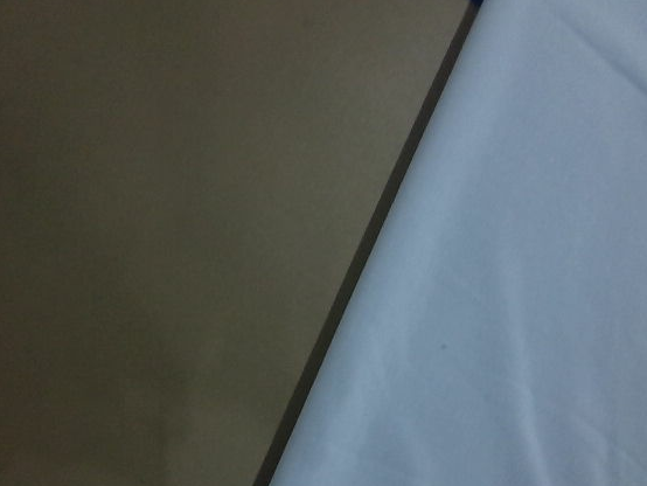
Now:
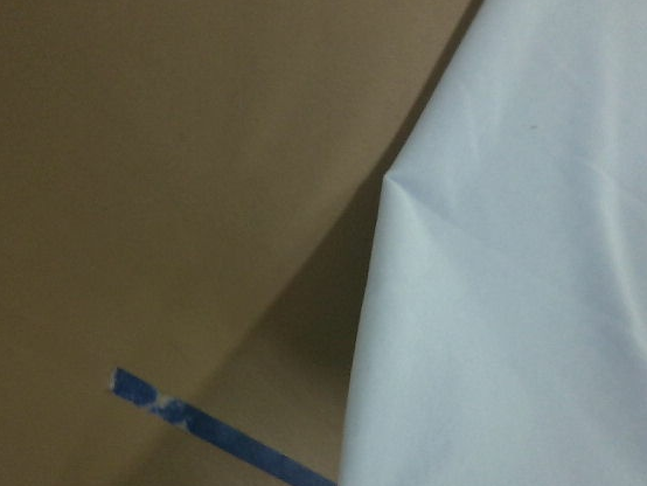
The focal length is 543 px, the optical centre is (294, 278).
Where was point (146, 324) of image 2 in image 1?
out of view
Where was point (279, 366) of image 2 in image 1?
out of view
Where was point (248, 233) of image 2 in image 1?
out of view
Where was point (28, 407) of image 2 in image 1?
out of view
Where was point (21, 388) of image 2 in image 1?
out of view
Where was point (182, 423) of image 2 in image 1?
out of view
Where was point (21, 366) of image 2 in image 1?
out of view
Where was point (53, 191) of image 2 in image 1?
out of view
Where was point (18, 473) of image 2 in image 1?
out of view
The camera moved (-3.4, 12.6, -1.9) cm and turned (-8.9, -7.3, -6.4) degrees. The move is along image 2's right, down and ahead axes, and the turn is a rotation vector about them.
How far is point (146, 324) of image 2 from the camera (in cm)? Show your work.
Match in image 1: out of view, so can't triangulate
Estimated depth ≈ 21.4 cm
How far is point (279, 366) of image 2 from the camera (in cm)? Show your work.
Match in image 1: out of view, so can't triangulate
Estimated depth ≈ 22.9 cm
